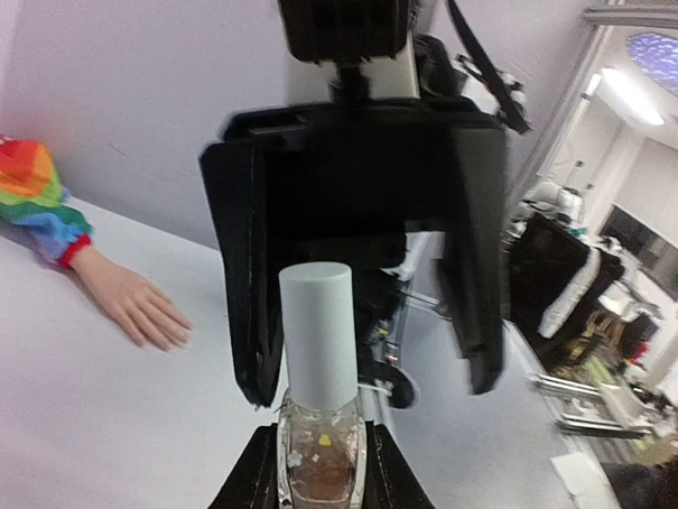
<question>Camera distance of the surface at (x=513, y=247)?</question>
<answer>~1599 mm.</answer>
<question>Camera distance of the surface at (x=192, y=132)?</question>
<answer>~614 mm.</answer>
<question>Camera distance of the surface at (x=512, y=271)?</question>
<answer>~1585 mm.</answer>
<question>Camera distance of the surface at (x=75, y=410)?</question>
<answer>~309 mm.</answer>
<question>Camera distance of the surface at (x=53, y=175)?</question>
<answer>~514 mm.</answer>
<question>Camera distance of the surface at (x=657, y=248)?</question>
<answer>~3910 mm.</answer>
